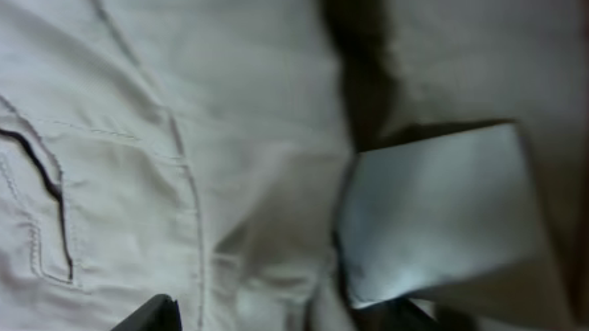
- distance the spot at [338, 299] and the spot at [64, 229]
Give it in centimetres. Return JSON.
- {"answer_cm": 9.3}
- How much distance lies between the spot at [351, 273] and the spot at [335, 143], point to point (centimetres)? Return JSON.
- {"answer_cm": 3.3}
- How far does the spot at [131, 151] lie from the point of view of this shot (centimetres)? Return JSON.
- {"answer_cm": 10.0}
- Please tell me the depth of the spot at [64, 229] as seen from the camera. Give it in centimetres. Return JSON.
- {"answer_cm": 13.5}
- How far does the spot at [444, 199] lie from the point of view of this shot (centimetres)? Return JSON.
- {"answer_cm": 7.2}
